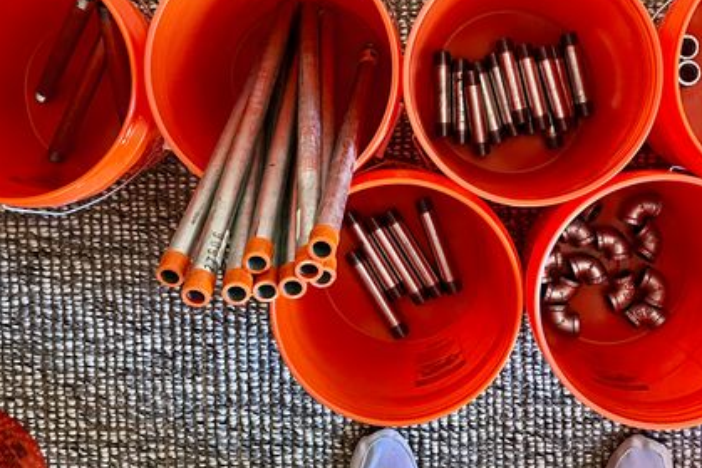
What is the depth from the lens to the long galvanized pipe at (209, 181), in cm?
96.4
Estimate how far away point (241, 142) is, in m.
1.064
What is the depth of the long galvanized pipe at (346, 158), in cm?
100.2
